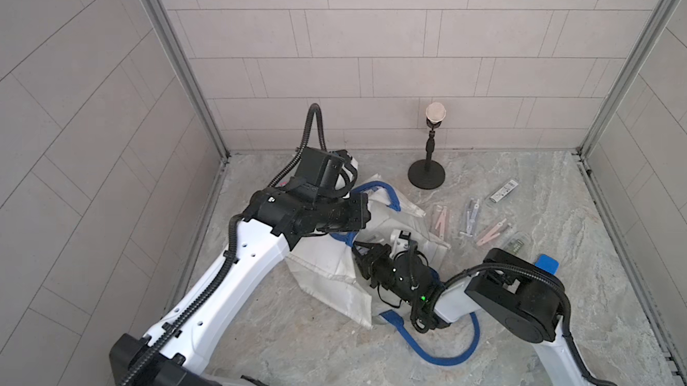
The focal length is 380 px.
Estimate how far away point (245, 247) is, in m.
0.473
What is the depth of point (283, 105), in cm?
113.1
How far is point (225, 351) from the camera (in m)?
0.827
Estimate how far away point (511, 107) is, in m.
1.142
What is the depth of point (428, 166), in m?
1.139
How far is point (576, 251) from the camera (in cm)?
99.6
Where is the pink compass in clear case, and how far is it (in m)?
(489, 235), 1.016 m
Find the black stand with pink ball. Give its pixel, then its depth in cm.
(428, 173), 115.2 cm
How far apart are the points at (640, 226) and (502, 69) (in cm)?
55.2
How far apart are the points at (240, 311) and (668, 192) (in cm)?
96.9
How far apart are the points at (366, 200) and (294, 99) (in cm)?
57.5
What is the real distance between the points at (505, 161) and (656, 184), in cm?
40.2
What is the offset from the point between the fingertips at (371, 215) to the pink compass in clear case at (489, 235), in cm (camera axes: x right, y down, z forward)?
30.3, 7.7, 25.7
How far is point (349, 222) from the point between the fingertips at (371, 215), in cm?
10.1
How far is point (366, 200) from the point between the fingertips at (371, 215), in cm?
10.1
